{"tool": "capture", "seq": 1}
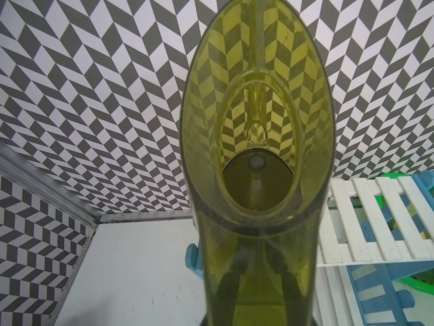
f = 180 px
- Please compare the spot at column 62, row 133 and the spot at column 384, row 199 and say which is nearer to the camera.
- the spot at column 384, row 199
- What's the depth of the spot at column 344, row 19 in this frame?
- around 221 millimetres
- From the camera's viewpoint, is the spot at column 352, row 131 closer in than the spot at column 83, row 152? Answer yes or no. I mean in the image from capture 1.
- yes
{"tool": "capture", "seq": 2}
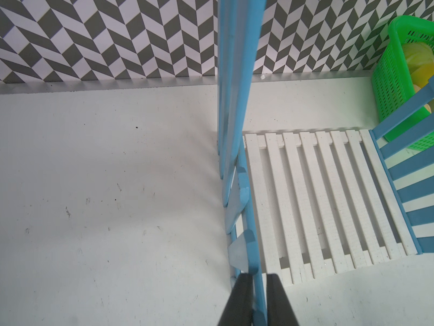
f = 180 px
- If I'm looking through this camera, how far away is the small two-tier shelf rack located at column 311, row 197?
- around 279 millimetres
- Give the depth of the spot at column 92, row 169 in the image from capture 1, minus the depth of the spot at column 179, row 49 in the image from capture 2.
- 120 millimetres
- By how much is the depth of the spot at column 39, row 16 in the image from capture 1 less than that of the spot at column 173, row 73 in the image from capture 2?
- 105 millimetres
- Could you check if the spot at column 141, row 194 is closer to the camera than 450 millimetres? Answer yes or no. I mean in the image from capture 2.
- yes
